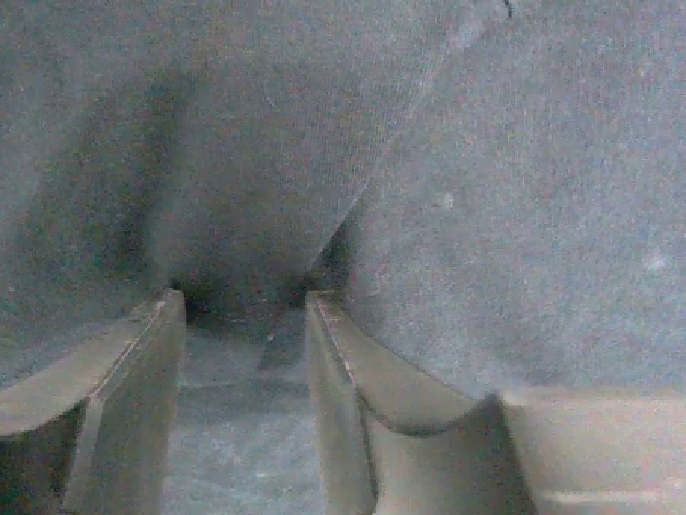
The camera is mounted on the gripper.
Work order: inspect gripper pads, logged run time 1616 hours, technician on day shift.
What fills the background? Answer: Greyish-blue fabric
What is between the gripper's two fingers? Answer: Some of the grey-blue cloth is between the gripper's two fingers.
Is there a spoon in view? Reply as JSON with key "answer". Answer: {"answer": "no"}
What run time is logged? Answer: 1616 hours
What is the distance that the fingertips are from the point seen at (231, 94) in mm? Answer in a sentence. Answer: Measured at the fingertips, my distance to the point seen at (231, 94) is 52 millimeters.
